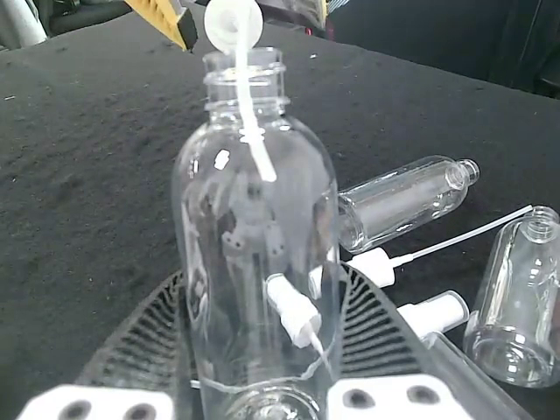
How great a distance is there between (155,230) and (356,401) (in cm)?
21.7

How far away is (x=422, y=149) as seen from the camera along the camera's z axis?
0.333 meters

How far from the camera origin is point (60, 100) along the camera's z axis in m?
0.437

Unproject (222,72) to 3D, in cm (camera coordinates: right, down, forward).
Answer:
(-1.6, -4.1, 12.1)

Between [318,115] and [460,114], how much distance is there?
130 millimetres

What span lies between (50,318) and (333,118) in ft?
0.911

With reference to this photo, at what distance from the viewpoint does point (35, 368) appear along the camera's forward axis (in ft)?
0.716

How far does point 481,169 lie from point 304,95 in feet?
0.599

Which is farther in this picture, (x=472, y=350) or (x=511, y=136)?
(x=511, y=136)

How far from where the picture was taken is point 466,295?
0.234 meters

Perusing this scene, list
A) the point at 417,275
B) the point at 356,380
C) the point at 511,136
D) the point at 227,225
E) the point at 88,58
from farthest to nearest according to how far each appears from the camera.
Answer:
1. the point at 88,58
2. the point at 511,136
3. the point at 417,275
4. the point at 227,225
5. the point at 356,380

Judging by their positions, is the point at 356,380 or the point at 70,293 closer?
the point at 356,380

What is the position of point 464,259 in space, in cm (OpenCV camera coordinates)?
(11.9, 3.4, 25.2)

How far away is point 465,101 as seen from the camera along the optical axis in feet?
1.266

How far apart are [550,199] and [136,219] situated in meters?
0.301

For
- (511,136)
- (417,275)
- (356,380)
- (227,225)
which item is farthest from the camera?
(511,136)

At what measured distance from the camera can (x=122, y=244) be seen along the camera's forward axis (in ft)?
0.912

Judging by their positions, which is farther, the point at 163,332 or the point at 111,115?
the point at 111,115

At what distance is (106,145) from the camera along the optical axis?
367 millimetres

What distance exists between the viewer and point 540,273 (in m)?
0.214

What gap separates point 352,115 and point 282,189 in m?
0.275

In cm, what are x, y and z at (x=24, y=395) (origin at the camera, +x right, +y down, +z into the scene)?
(-13.2, 9.9, 20.8)

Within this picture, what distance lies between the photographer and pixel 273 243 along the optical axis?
4.98 inches
